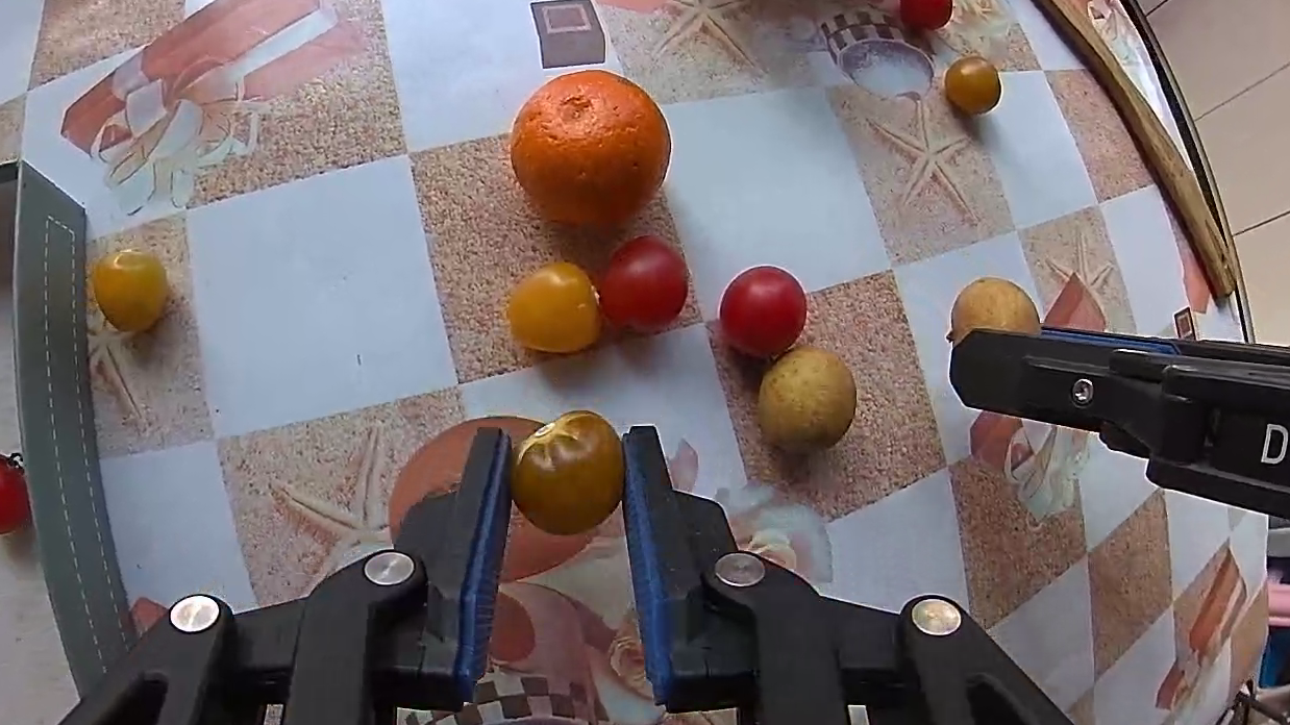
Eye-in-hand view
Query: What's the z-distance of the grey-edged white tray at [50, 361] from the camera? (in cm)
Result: Roughly 12.0 cm from the viewpoint.
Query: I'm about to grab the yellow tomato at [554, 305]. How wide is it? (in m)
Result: Around 0.022 m, I'd say.
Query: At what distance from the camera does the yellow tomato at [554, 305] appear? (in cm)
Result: The camera is 14.6 cm from the yellow tomato at [554, 305].
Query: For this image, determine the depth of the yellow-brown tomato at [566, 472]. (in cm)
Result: Roughly 10.9 cm.
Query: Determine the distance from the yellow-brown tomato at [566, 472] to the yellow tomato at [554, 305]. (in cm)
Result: It's about 4.6 cm.
